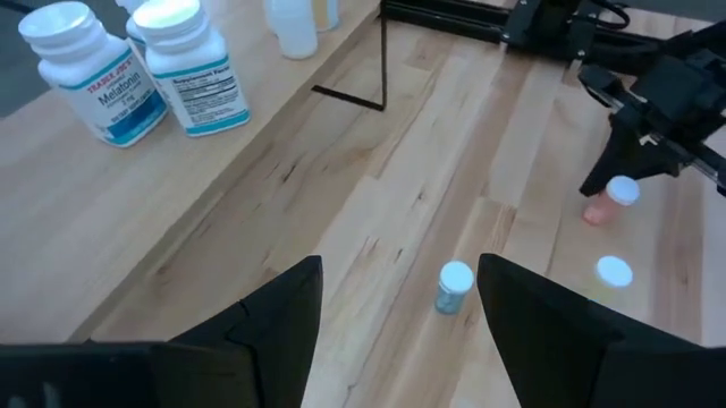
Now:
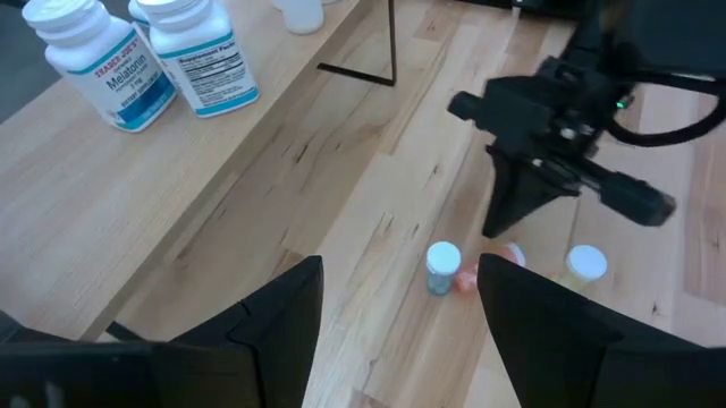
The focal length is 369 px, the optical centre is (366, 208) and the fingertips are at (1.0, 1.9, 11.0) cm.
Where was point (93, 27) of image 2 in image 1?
[90, 45]
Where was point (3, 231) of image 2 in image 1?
out of view
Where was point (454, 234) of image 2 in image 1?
[436, 260]
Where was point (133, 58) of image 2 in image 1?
[127, 75]
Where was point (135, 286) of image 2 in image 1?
[118, 298]
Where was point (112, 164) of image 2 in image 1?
[98, 179]
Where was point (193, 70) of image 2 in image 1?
[186, 91]
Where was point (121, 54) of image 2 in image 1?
[116, 71]
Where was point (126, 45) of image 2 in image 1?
[121, 63]
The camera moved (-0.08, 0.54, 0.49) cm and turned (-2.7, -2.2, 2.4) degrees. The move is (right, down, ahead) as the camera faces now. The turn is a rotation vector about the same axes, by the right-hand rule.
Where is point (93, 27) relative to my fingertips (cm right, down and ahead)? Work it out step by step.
Same point in image 1: (90, 45)
Lens distortion: small
Corrected for the turn = (90, 45) rotated by (2.7, 2.2, -2.4) degrees = (99, 40)
Disparity in y = 40 − 27 = 13 px
Pixels from centre = 40 − 208 = -168 px
Depth = (focal length × move down − pixels from centre × move ahead) / disparity = (369 × 0.54 − (-168) × 0.49) / 13 = (199.26 − (-82.32)) / 13 = 281.58 / 13 = 21.7 cm
Right of the camera ≈ -16.3 cm
Down from the camera ≈ -10.7 cm
From the fingertips = (right, down, depth) − fingertips = (-16.3, -10.7, 21.7) − (1.0, 1.9, 11.0) = (-17.3, -12.6, 10.7) cm
Would closing now pinch that exact spot? no
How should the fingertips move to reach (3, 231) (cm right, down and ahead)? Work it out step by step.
Same point in image 1: out of view, so can't triangulate
Depth ≈ 23.0 cm
Right of the camera ≈ -22.9 cm
Down from the camera ≈ 1.5 cm
From the fingertips = (right, down, depth) − fingertips = (-22.9, 1.5, 23.0) − (1.0, 1.9, 11.0) = (-23.9, -0.4, 12.0) cm
Would closing now pinch that exact spot? no
